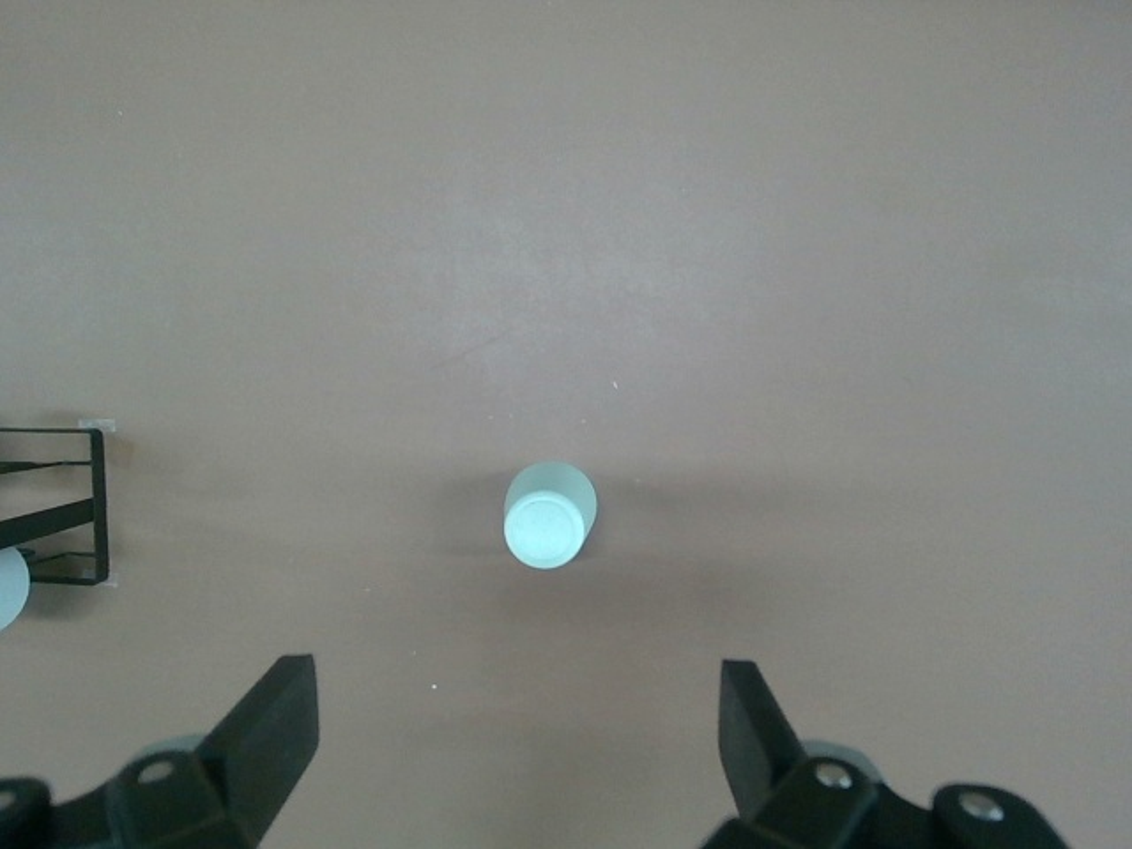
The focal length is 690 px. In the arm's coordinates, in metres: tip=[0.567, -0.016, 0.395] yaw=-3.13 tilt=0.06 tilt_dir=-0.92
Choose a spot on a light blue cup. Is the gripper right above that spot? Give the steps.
Light blue cup: pixel (552, 499)
Where the gripper would land: (570, 469)
Error right in the picture ≈ -0.011 m
Error up in the picture ≈ -0.012 m
Picture right, in the arm's axes = (cos(yaw), sin(yaw)) = (cos(-3.13), sin(-3.13)) = (-1.000, -0.012)
Picture up, in the arm's axes = (-sin(yaw), cos(yaw)) = (0.012, -1.000)
Move = error right · picture right + error up · picture up = -0.011 · (-1.000, -0.012) + (-0.012) · (0.012, -1.000) = (0.011, 0.012) m
Target = tip + move = (0.567, -0.016) + (0.011, 0.012) = (0.578, -0.004) m
Length of the move = √(0.011² + 0.012²) = 0.016 m
Lined up (within 0.02 m)? 0.016 < 0.02, so yes
